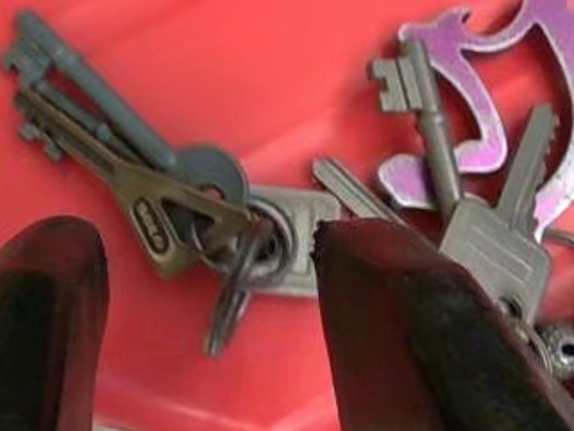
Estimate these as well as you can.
Work out how far the purple charm located at (x=505, y=79) is from the camera's viewpoint. Tell me briefly.
=> 161mm from the camera.
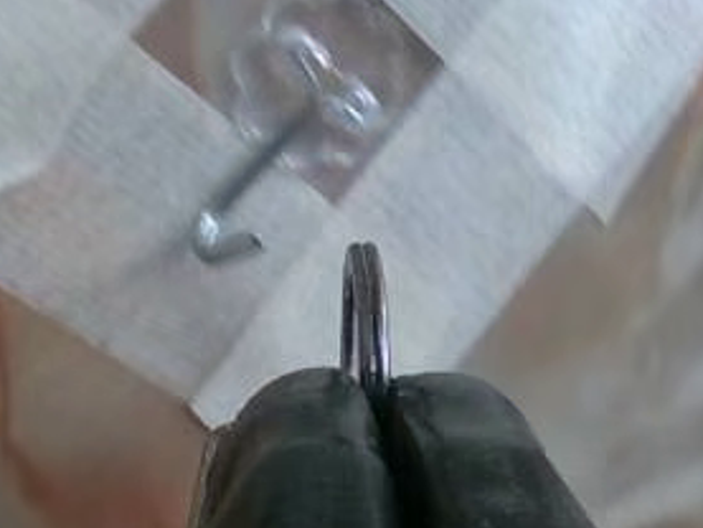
Work out how far the small metal hook located at (x=255, y=153) is from the camera's viewpoint. Tell me briefly.
=> 129mm from the camera.
